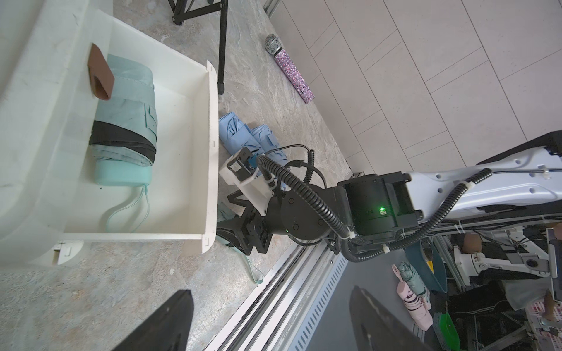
- Find the depth of the spot at pixel (x=237, y=73). Answer in a sentence.
- From the viewpoint of this photo, the spot at pixel (x=237, y=73) is 54.2 centimetres away.
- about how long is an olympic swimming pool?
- an olympic swimming pool is 50 metres long.
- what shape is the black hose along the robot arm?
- a long, curved, ribbed tube
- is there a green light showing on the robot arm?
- yes, there's a small green light glowing on the black part of the arm.
- Compare the depth of the drawer at (x=210, y=121) and the spot at pixel (x=122, y=159). Which is farther? Answer in a sentence.
- Between the drawer at (x=210, y=121) and the spot at pixel (x=122, y=159), the one lying at greater depth is the drawer at (x=210, y=121).
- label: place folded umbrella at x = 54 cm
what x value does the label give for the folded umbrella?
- 54 cm
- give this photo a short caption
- robot arm beside an open white drawer
